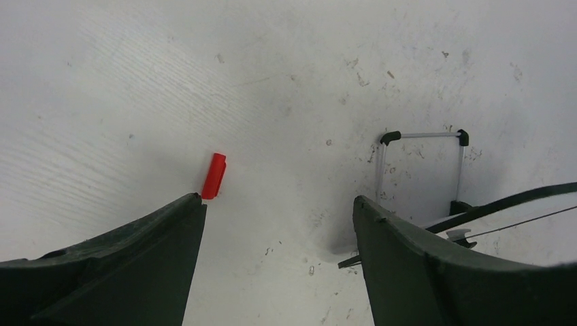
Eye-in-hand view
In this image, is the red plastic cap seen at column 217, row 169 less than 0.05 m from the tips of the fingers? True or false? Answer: false
